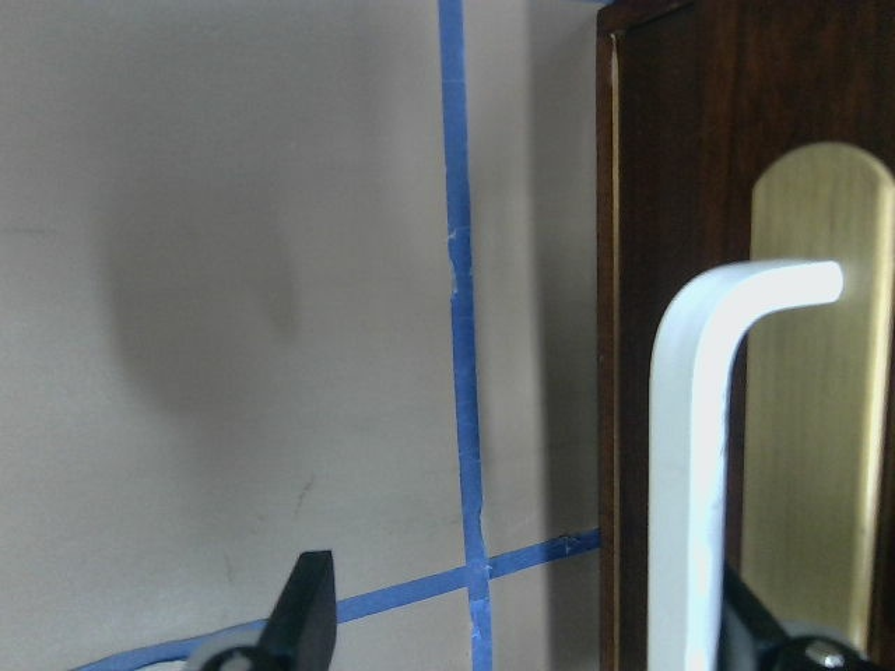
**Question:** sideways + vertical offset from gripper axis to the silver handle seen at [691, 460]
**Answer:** 4 cm to the right, 4 cm up

